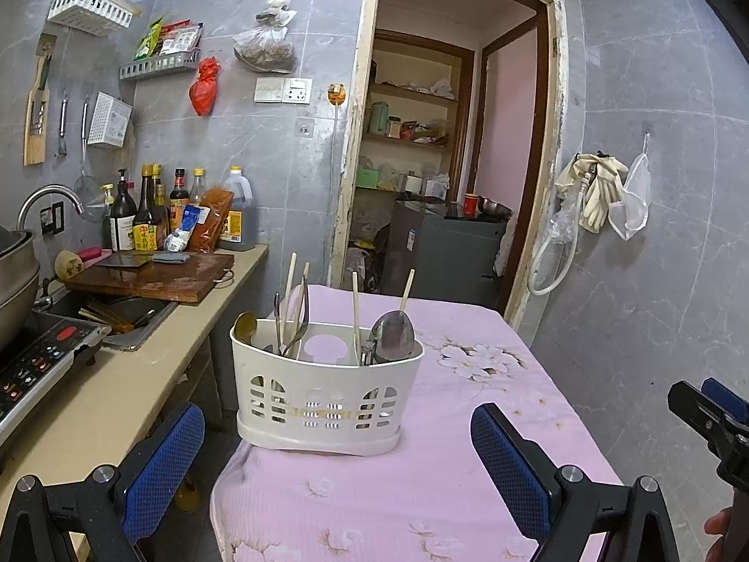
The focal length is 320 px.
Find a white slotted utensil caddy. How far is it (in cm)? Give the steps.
Location: (344, 407)
Edge pixels: (236, 381), (409, 394)
Apparent size = sqrt((409 - 236)**2 + (394 - 381)**2) = 173 px
Actual size ~ 17.4 cm
Distance = focal length * actual size / apparent size = 320 * 17.4 / 173 = 32.2 cm
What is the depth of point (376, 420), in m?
0.32
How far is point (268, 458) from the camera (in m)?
0.31
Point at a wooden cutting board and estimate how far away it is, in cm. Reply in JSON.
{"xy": [187, 282], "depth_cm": 60.8}
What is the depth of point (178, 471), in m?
0.08
